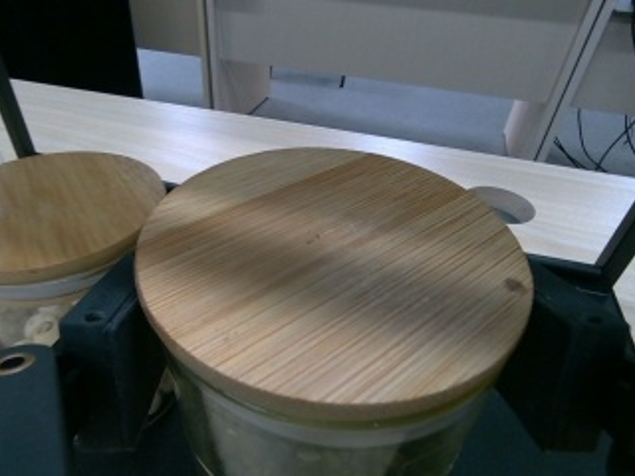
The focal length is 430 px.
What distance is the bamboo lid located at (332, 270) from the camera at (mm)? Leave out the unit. 79
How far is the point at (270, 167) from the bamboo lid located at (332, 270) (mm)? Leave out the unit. 49
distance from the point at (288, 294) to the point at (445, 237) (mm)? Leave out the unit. 36
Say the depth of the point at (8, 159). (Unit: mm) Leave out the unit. 401
